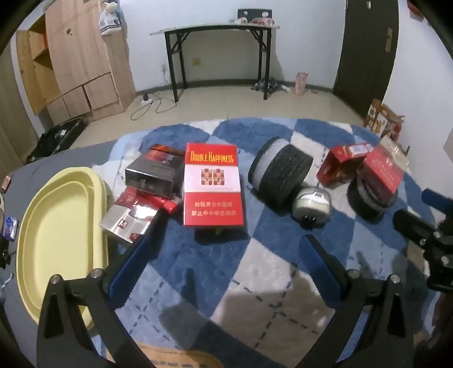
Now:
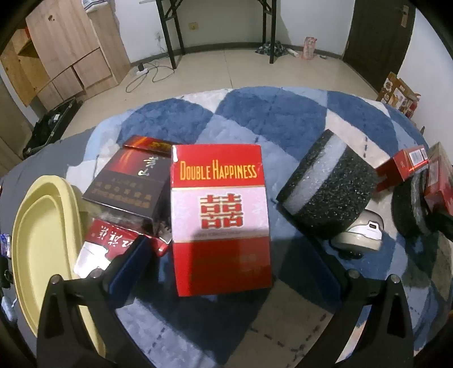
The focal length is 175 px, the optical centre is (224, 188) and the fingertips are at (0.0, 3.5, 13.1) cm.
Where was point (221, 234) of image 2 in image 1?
[212, 188]
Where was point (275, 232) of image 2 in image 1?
[250, 207]
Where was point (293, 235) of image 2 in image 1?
[263, 209]
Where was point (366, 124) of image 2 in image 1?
[326, 139]
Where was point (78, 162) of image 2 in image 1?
[103, 161]
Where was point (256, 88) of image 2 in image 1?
[243, 118]
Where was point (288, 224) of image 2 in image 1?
[259, 202]
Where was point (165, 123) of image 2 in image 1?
[176, 139]
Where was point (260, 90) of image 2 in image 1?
[245, 120]
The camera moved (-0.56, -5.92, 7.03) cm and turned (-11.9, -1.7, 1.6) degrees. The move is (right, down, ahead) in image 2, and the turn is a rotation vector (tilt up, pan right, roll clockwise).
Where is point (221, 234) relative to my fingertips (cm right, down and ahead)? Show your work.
Match in image 1: (212, 188)
Lens distortion: small
Corrected for the turn = (212, 188) rotated by (11.9, 1.7, -1.6) degrees = (217, 151)
Shift in y = 151 - 234 = -83 px
Pixels from centre = 151 - 188 = -37 px
Depth = (focal length · move down - pixels from centre · move ahead) / shift = (175 · (-5.92) - (-37) · 7.03) / (-83) = (-1036 - (-260.11)) / (-83) = -775.89 / (-83) = 9.3 cm
Right of the camera = (x - centre x) · depth / focal length = (221 - 224) · 9.3 / 175 = -0.2 cm
Down from the camera = (y - centre y) · depth / focal length = (234 - 188) · 9.3 / 175 = 2.4 cm
From the fingertips = (right, down, depth) - fingertips = (-0.2, 2.4, 9.3) - (0.0, 3.5, 13.1) = (-0.2, -1.1, -3.8) cm
If I closed now, would that point be between the fingertips? no
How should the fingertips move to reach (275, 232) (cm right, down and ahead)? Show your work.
Match in image 1: (250, 207)
Lens distortion: small
Corrected for the turn = (250, 207) rotated by (11.9, 1.7, -1.6) degrees = (255, 170)
Shift in y = 170 - 232 = -62 px
Pixels from centre = 170 - 188 = -18 px
Depth = (focal length · move down - pixels from centre · move ahead) / shift = (175 · (-5.92) - (-18) · 7.03) / (-62) = (-1036 - (-126.54)) / (-62) = -909.46 / (-62) = 14.7 cm
Right of the camera ≈ 4.5 cm
Down from the camera ≈ 3.9 cm
From the fingertips = (right, down, depth) - fingertips = (4.5, 3.9, 14.7) - (0.0, 3.5, 13.1) = (4.5, 0.4, 1.6) cm
If I closed now, would that point be between the fingertips? maybe
